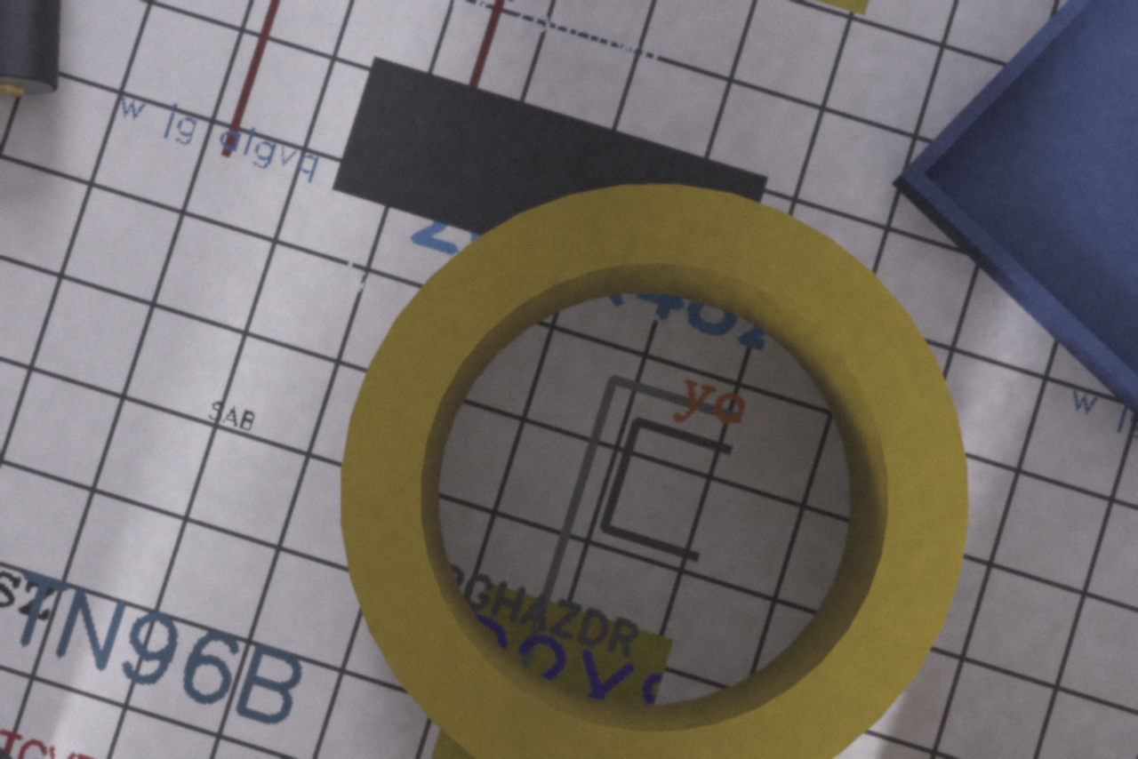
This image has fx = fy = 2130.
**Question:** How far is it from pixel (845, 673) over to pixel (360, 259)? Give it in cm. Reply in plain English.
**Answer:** Looks like 12.1 centimetres.

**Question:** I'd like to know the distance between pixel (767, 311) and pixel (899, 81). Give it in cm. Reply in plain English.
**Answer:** Estimated: 6.0 centimetres.

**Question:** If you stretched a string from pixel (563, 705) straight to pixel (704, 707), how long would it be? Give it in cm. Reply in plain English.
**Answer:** Approximately 3.0 centimetres.

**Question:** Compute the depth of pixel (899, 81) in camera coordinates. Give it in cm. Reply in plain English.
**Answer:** Pixel (899, 81) sits about 39.8 centimetres away.

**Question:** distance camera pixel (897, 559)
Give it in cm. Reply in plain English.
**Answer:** 34.5 centimetres.

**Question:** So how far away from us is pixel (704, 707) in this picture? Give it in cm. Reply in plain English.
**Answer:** Looks like 37.3 centimetres.

